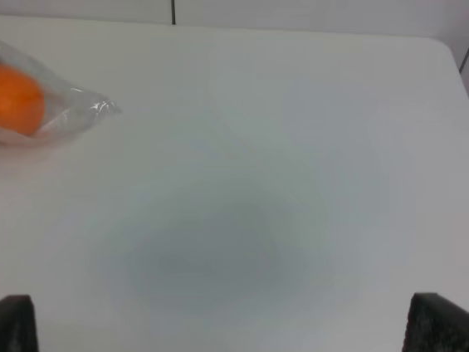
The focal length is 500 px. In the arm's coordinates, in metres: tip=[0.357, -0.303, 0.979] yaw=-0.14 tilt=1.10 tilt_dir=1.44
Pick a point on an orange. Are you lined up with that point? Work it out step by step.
Orange: at (1, 97)
Spot straight below the gripper: below the image
Gap right in the image ≈ -0.192 m
Gap up in the image ≈ 0.322 m
Image right, in the arm's axes = (cos(yaw), sin(yaw)) = (cos(-0.14), sin(-0.14)) = (0.990, -0.140)
Image up, in the arm's axes = (-sin(yaw), cos(yaw)) = (0.140, 0.990)
Move = gap right · image right + gap up · image up = -0.192 · (0.990, -0.140) + 0.322 · (0.140, 0.990) = (-0.145, 0.346) m
Target = tip + move = (0.357, -0.303) + (-0.145, 0.346) = (0.212, 0.043) m
Distance to move = √((-0.145)² + 0.346²) = 0.375 m
Lined up (within 0.02 m)? 0.375 ≥ 0.02, so no
